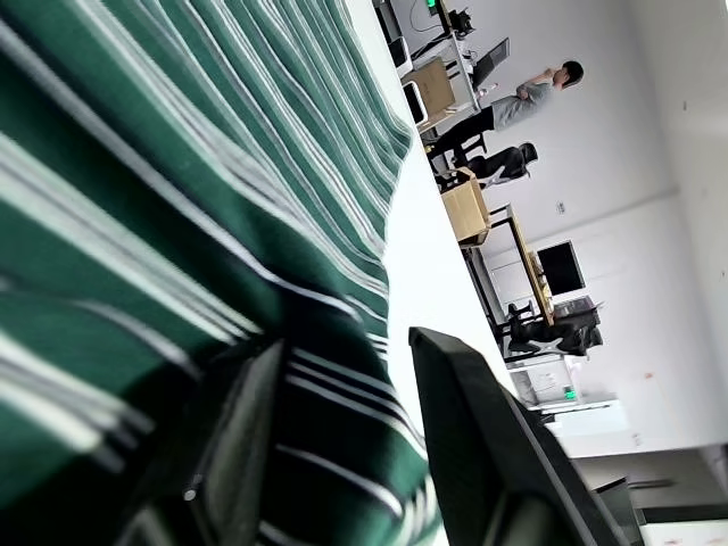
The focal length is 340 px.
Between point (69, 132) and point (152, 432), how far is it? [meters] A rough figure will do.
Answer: They're about 0.06 m apart.
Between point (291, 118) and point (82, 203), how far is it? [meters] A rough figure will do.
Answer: They're about 0.11 m apart.
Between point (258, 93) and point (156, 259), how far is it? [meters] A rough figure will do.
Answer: They're about 0.09 m apart.
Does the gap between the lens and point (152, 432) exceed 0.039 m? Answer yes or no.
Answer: Yes.
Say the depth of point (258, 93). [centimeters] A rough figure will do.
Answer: 13 cm or so.
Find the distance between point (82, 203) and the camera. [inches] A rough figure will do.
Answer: It's roughly 3 in from the lens.
